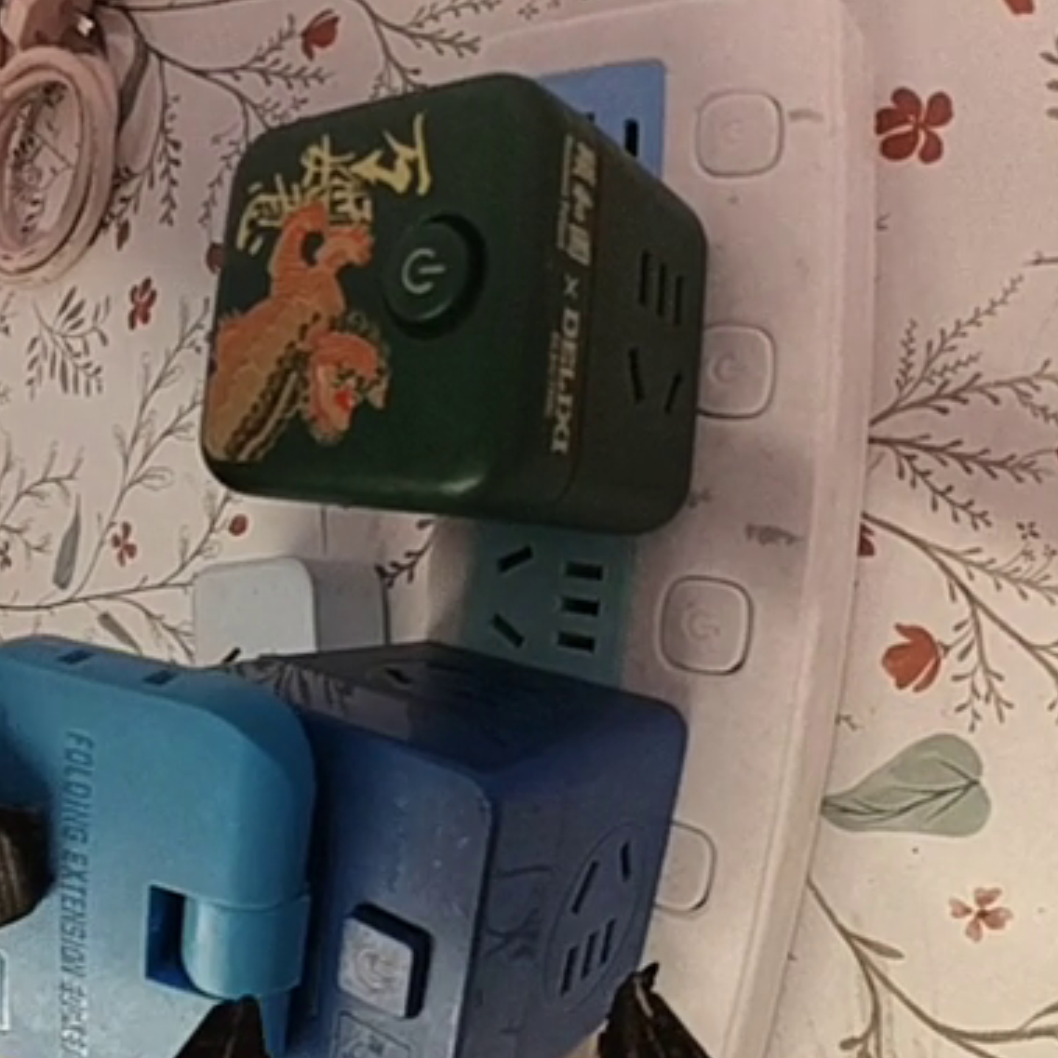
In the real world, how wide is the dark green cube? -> 72 mm
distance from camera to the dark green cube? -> 109 mm
